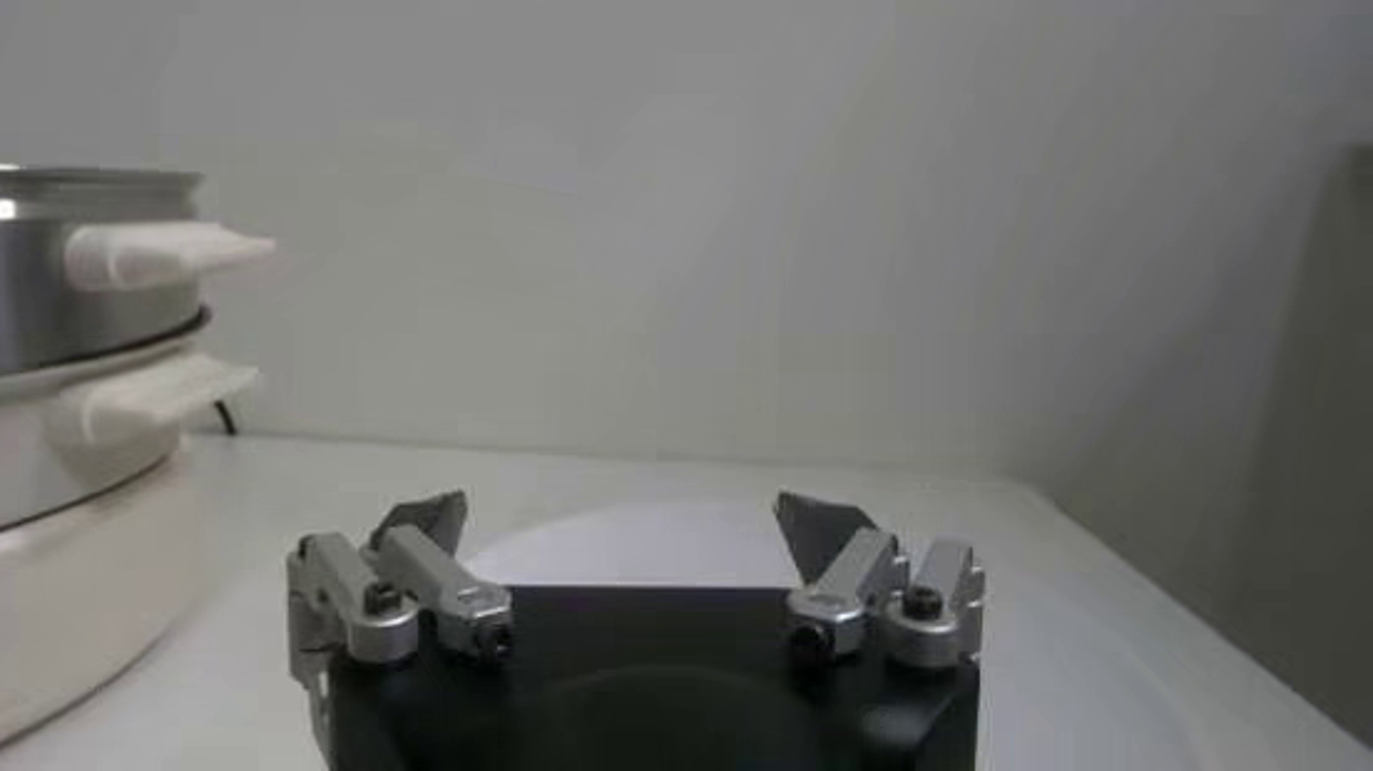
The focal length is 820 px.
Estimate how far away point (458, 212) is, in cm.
65.9
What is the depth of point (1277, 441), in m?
0.67
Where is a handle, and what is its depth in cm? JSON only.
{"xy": [120, 257], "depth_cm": 30.9}
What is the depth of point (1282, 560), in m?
0.69
